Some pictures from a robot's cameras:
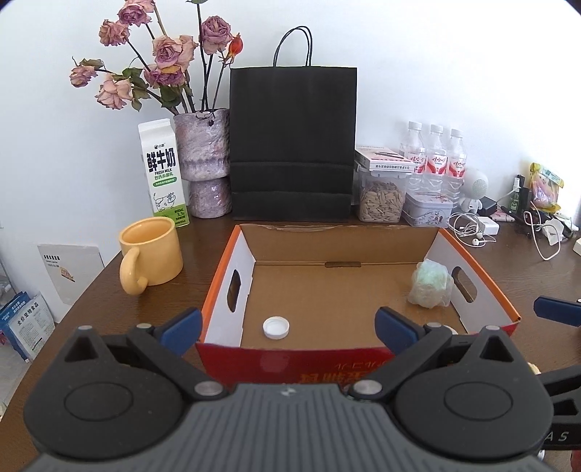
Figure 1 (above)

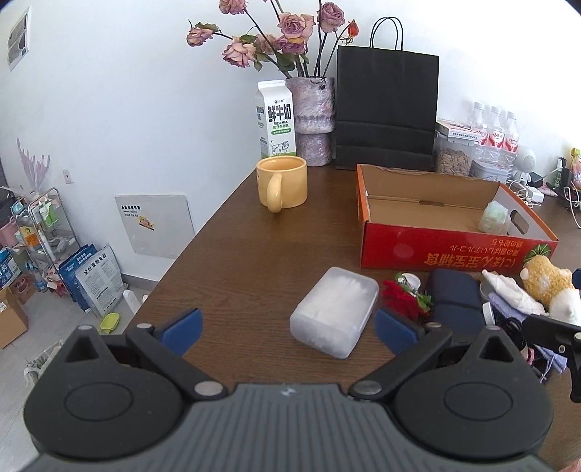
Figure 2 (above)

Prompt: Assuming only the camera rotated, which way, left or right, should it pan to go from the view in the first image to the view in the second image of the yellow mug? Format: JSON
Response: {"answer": "left"}

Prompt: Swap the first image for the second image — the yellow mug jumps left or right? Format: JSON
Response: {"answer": "right"}

